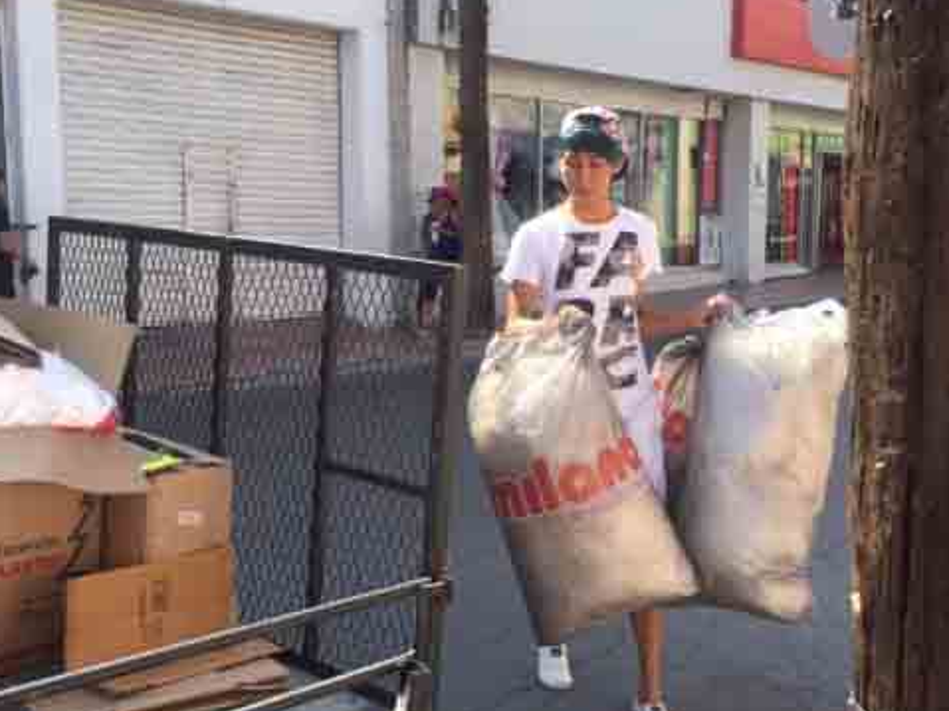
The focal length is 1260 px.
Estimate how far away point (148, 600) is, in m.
2.857
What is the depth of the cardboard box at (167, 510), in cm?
295.1
